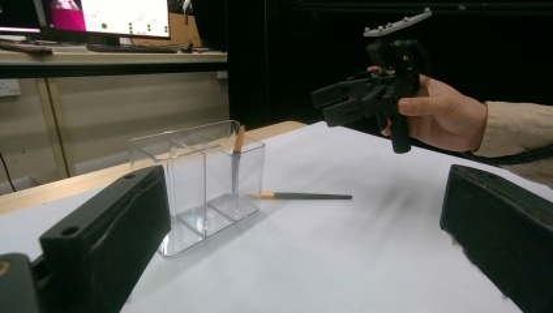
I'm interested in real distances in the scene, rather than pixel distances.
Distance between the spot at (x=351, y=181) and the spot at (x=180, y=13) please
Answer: Approx. 11.9 ft.
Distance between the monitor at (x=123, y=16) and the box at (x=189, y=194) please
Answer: Approx. 5.6 ft.
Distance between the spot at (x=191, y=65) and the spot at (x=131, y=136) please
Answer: Approx. 2.0 ft.
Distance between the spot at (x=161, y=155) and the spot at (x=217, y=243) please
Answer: Approx. 0.3 ft.
